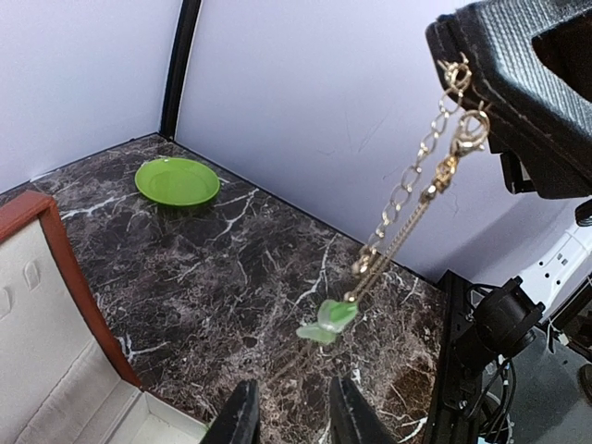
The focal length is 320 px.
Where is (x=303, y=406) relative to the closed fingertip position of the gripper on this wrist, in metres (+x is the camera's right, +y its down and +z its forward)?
(0.014, 0.140, 0.207)

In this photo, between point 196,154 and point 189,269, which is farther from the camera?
point 196,154

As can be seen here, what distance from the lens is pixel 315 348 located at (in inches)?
14.35

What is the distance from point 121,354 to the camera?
190 mm

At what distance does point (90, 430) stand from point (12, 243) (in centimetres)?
15.3

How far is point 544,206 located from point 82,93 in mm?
870

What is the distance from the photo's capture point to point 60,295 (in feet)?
0.504

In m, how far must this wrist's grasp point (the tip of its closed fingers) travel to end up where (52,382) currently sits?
0.169

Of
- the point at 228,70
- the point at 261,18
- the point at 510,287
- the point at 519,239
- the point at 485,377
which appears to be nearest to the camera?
the point at 510,287

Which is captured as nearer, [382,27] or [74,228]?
[74,228]

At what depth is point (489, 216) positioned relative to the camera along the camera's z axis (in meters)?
0.503

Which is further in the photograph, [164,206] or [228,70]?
[228,70]

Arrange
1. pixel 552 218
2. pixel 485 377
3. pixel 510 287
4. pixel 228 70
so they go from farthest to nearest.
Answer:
pixel 228 70, pixel 552 218, pixel 485 377, pixel 510 287

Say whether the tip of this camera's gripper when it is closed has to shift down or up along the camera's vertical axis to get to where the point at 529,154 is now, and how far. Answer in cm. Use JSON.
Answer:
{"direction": "up", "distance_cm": 7.0}

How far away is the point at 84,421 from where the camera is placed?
0.556ft

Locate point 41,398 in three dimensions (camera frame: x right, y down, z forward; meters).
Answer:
(-0.155, 0.109, 0.135)

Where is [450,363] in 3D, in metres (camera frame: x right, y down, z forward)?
(0.231, 0.199, 0.380)

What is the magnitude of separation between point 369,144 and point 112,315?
1.617 feet

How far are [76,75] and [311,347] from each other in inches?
23.13

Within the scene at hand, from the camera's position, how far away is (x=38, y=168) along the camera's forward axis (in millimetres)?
456

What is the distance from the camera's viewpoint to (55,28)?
1.148ft

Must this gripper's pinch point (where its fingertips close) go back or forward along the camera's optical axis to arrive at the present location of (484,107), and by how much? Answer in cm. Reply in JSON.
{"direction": "back", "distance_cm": 4.7}

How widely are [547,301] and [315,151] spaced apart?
47.7cm

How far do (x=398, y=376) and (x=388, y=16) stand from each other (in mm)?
552

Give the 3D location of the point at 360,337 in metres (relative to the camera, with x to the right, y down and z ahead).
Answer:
(0.096, 0.150, 0.396)

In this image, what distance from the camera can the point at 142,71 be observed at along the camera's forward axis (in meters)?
0.580

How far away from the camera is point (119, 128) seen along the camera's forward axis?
605 millimetres
